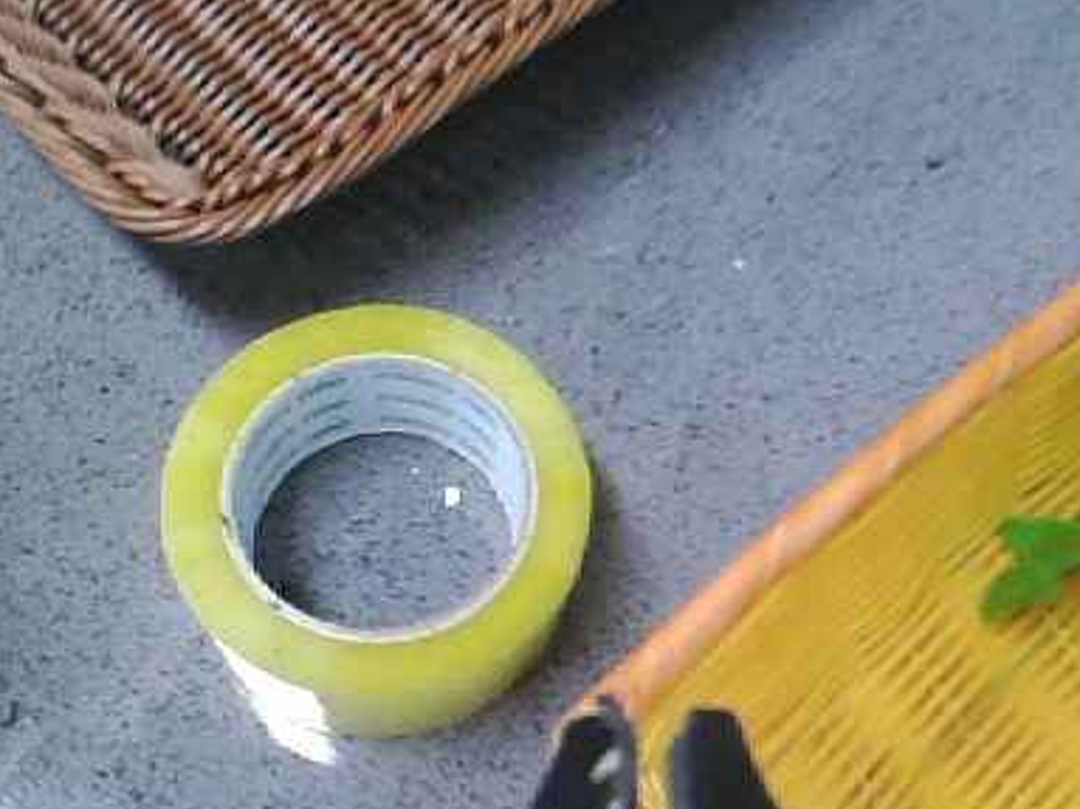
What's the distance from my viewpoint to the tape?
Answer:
Close to 37.8 cm.
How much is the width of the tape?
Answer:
My estimate is 11.1 cm.
